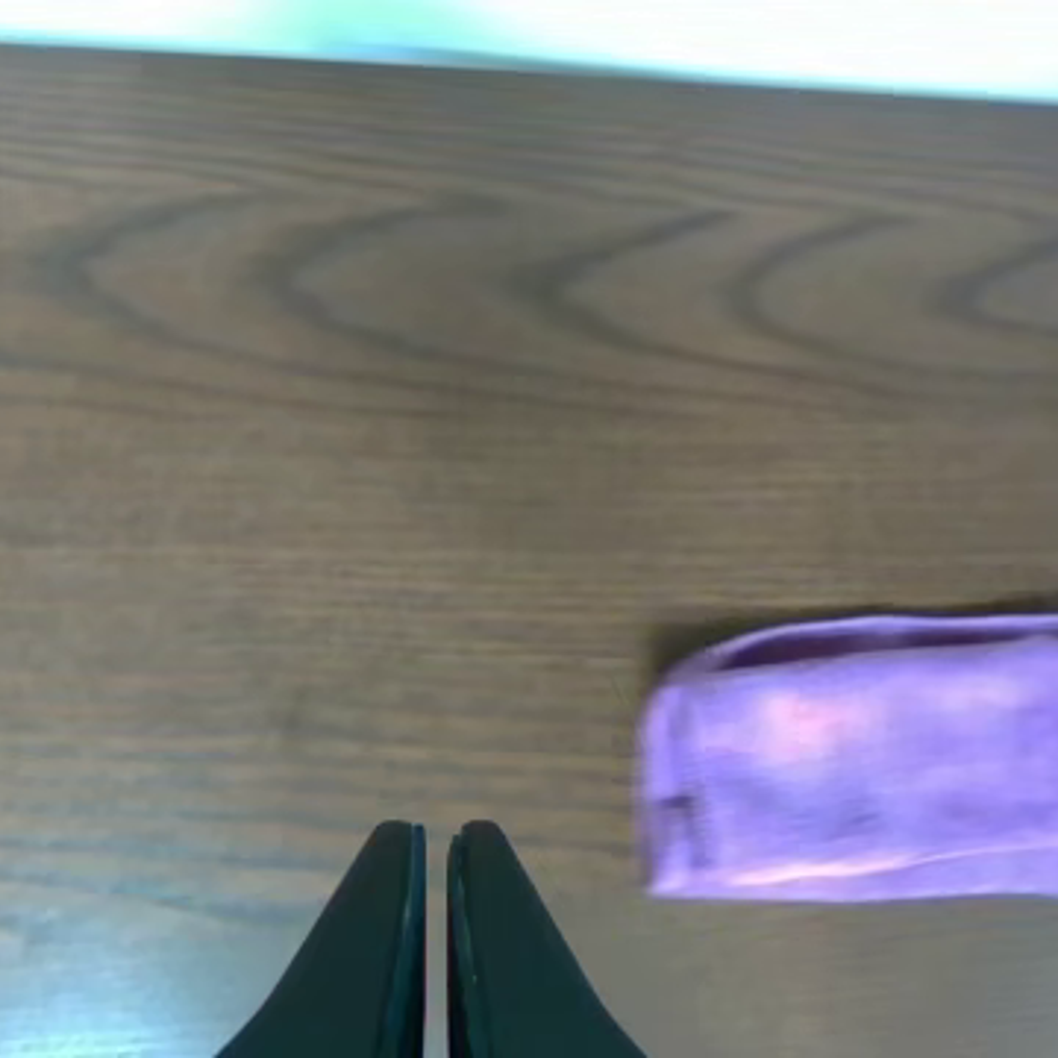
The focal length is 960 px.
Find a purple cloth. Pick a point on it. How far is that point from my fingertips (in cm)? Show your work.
Where the fingertips would meet: at (420, 868), depth: about 9.5 cm
Purple cloth: at (897, 759), depth: about 39.2 cm
Forward = object depth - fingertip depth = 39.2 - 9.5 = 29.7 cm
Right of the fingertips: about 19.4 cm
Down from the fingertips: about 6.1 cm
Distance = sqrt(forward^2 + right^2 + down^2) = sqrt(29.7^2 + 19.4^2 + 6.1^2) = 36.0 cm
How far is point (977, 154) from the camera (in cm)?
45.8
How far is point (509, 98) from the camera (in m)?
0.42
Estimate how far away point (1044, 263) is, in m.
0.45
